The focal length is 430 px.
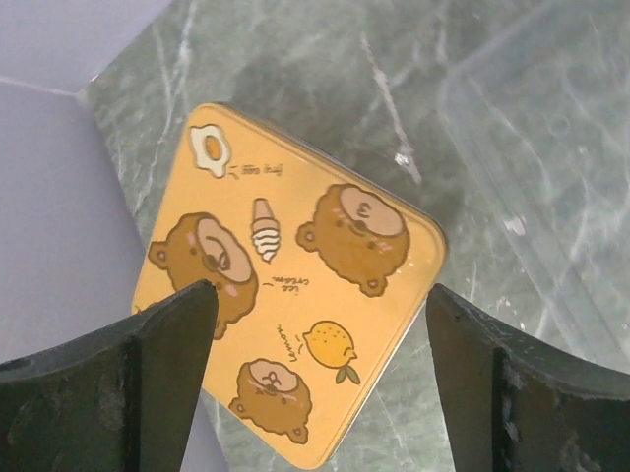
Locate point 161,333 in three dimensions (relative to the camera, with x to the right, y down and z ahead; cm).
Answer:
(-3.7, 2.4, 10.5)

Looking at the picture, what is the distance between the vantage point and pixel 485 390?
0.085 metres

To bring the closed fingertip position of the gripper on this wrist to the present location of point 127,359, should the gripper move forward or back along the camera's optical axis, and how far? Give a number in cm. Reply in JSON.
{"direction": "back", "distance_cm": 6.0}

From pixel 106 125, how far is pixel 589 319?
437 mm

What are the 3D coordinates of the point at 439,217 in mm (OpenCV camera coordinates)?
(80, -12, 270)

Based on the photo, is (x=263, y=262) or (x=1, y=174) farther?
(x=1, y=174)

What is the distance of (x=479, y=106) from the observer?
0.247 m

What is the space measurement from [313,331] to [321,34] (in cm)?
20.0

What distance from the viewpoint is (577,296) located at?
0.235 metres

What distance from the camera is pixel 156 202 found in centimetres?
40.5

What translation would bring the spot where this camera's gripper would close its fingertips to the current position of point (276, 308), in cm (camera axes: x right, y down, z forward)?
(-2.6, 2.7, 11.7)

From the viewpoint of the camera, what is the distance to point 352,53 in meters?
0.283

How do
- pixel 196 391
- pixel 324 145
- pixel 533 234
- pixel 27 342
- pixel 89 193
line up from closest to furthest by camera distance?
pixel 196 391, pixel 533 234, pixel 324 145, pixel 27 342, pixel 89 193

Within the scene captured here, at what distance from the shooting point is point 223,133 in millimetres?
263

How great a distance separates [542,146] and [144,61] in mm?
336

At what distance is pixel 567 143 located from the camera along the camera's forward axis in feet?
0.743

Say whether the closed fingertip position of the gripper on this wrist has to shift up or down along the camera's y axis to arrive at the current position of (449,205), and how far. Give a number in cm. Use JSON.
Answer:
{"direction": "up", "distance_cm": 3.8}

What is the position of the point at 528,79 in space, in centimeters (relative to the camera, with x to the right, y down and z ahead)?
(12.0, -8.8, 23.2)

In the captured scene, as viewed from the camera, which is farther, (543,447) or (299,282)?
(299,282)

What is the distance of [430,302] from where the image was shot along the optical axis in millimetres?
137

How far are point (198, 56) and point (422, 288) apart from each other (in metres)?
0.266

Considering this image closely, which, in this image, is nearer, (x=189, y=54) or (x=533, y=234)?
(x=533, y=234)

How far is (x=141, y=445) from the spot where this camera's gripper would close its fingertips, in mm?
73

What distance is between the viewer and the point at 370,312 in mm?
237

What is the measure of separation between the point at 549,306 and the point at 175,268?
9.57 inches

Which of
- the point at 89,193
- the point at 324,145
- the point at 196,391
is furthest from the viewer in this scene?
the point at 89,193

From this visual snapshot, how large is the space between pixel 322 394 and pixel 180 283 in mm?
124
